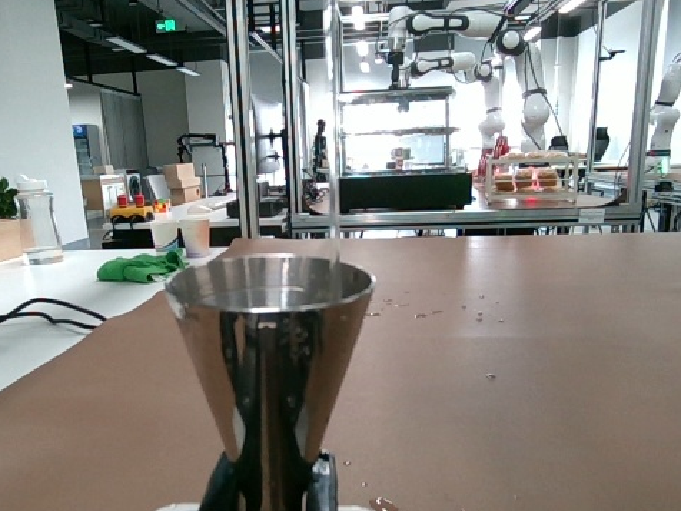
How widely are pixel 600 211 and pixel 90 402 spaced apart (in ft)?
6.04

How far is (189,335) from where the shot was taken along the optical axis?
0.373 feet

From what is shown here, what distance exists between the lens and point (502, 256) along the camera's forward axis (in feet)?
3.66

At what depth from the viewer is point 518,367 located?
1.800 feet

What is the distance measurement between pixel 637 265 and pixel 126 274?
3.077 ft

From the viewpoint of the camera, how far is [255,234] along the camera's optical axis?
152.5 cm

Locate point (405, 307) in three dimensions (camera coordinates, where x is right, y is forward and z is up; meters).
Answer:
(0.090, 0.781, -0.073)

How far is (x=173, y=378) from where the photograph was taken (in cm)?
54.3

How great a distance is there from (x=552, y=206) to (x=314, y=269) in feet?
6.53

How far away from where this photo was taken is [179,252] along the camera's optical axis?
1.17 m

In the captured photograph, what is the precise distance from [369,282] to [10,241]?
59.60 inches

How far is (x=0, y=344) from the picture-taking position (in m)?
0.69

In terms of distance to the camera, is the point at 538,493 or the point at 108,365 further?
the point at 108,365

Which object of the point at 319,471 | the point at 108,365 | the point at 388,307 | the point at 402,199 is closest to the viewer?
the point at 319,471

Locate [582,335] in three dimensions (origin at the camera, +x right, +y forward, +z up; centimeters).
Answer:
(27.4, 63.6, -9.1)

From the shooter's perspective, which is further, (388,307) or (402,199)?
(402,199)

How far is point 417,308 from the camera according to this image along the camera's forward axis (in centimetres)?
77.1
